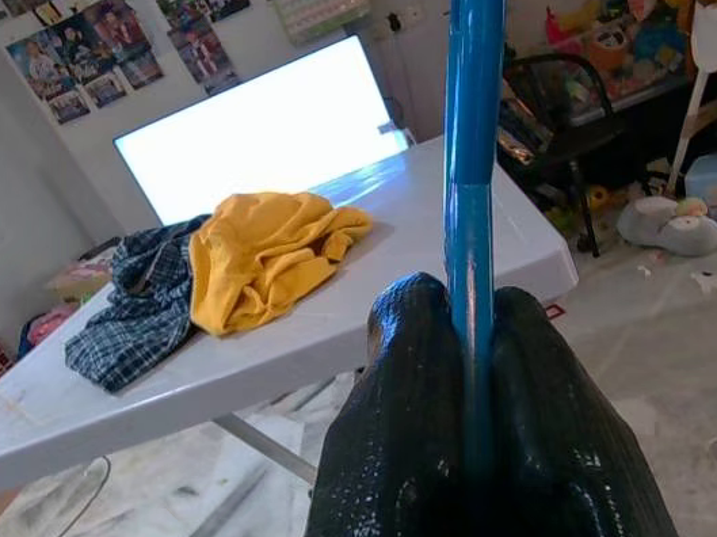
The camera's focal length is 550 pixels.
**Let's figure out how wide the cloth @ (267, 247) is.**
6.5in.

**How far into the scene is the cloth @ (267, 247), counting from the camera?**
24.9in.

